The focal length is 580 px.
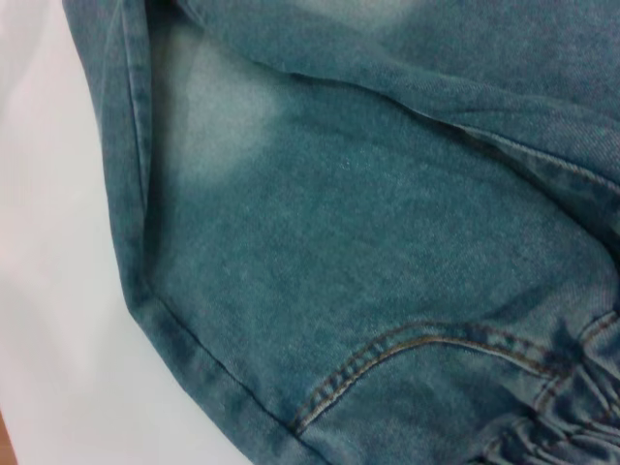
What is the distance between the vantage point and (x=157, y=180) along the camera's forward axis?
33.7 cm

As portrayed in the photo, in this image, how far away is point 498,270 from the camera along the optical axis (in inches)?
9.27

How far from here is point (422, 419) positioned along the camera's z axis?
23.1 centimetres

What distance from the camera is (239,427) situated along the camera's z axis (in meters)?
0.263

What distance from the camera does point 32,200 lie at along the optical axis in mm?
396

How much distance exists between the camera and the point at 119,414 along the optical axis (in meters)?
0.297

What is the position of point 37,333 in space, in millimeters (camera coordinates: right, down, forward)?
(-162, 58, 344)

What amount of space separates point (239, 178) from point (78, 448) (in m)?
0.159

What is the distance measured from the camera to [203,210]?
31.4 cm

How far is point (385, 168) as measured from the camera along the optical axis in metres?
0.279

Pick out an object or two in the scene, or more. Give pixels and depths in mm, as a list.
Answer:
- gathers (573,417): 213 mm

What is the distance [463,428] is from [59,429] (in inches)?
8.25

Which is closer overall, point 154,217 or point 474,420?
point 474,420

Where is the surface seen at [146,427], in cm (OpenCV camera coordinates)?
(-8.2, 9.4, 28.6)

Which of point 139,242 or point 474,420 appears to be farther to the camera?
point 139,242

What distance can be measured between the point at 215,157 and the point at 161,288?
7.7 centimetres

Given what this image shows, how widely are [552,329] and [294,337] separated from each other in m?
0.107
